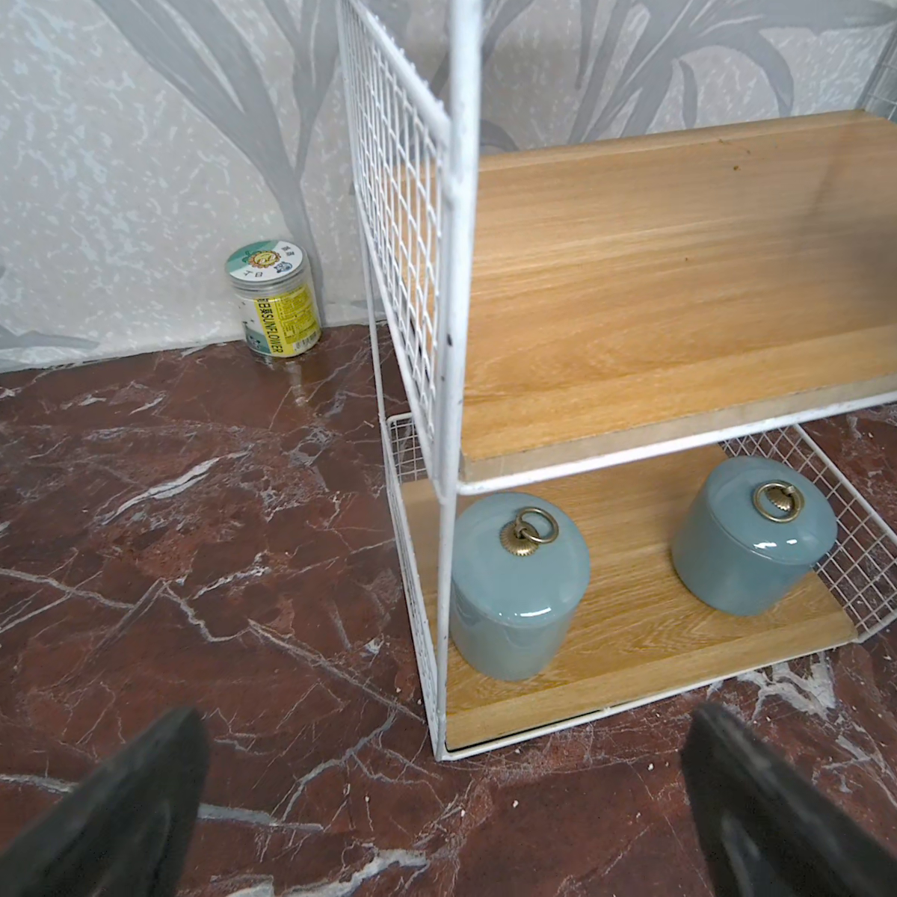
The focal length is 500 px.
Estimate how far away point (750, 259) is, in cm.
18.8
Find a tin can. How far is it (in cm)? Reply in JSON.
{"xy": [268, 269], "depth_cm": 49.3}
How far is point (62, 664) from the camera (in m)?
0.338
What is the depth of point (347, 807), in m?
0.289
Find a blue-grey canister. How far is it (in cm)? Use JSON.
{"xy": [762, 528], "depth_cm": 29.9}
